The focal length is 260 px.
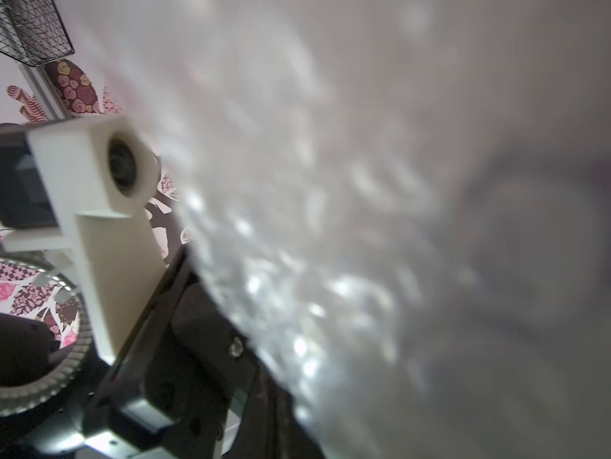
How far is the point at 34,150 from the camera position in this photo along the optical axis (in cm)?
7.0

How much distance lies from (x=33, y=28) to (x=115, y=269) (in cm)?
67.9

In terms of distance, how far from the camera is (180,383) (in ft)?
0.304

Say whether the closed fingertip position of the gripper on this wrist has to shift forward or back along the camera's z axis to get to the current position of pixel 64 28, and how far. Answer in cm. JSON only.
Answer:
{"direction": "forward", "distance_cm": 34.2}

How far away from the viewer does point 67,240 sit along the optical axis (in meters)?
0.081

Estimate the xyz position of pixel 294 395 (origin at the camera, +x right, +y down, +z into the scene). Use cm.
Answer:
(-0.4, 4.3, 7.3)

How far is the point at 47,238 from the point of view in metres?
0.080

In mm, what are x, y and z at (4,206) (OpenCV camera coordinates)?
(-103, -7, 76)

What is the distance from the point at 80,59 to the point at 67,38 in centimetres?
3.6

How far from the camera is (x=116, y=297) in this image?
9.6cm

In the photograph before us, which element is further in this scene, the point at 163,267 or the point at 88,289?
the point at 163,267

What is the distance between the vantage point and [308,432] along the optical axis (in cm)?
6.2

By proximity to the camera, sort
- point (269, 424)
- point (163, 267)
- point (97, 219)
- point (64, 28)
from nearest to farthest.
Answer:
point (269, 424) < point (97, 219) < point (163, 267) < point (64, 28)

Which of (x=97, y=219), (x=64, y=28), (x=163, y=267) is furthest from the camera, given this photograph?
(x=64, y=28)

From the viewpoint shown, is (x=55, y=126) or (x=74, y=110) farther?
(x=74, y=110)

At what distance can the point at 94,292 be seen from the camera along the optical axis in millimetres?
87

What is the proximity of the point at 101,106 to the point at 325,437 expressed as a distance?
687 millimetres

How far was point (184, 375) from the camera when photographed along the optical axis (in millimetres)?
96

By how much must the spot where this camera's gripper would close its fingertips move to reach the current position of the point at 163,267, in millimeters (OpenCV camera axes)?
(-62, -30, 27)

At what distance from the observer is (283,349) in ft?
0.253

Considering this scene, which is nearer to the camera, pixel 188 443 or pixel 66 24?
pixel 188 443

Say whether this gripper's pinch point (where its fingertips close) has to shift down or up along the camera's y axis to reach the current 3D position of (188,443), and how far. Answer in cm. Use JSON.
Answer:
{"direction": "down", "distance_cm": 2.8}

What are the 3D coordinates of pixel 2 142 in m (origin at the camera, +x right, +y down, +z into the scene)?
(-0.095, -0.025, 0.069)

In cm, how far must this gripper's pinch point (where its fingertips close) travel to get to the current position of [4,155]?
11.2

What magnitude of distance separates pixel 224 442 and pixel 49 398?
0.278 ft
